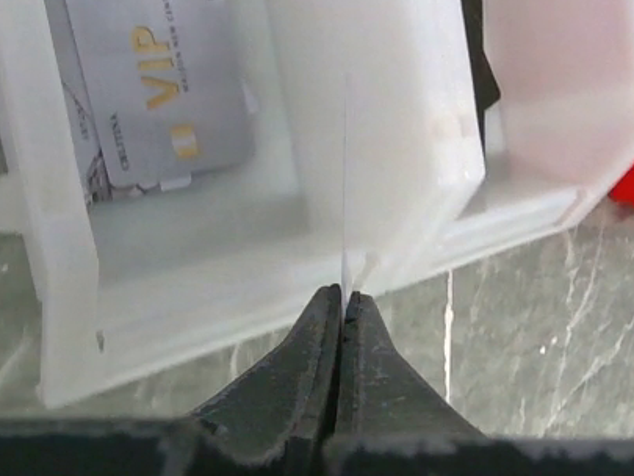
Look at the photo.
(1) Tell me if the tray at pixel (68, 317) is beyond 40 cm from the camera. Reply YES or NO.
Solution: NO.
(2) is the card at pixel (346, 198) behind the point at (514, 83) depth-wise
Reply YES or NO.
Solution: NO.
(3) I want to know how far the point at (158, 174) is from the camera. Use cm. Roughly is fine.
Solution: 23
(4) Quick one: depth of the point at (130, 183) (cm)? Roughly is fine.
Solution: 23
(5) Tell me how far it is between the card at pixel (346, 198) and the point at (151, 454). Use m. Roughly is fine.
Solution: 0.21
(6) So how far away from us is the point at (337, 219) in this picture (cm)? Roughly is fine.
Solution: 25
